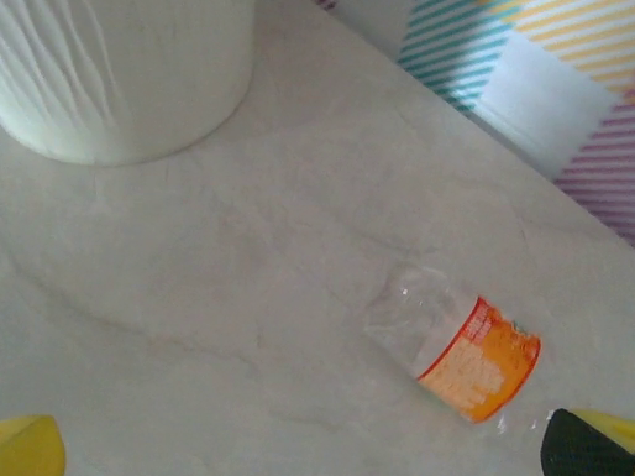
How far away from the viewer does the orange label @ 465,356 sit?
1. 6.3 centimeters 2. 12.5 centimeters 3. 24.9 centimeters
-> 3.
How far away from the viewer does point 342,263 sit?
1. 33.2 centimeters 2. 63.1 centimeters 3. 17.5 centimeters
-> 1.
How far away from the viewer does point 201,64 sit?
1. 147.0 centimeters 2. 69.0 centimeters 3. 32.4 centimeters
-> 3.
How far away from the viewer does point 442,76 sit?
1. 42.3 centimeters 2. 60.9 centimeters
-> 1.
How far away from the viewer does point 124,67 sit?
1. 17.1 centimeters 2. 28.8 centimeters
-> 2.
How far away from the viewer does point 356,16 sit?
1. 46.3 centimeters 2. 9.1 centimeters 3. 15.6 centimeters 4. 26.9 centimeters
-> 1.
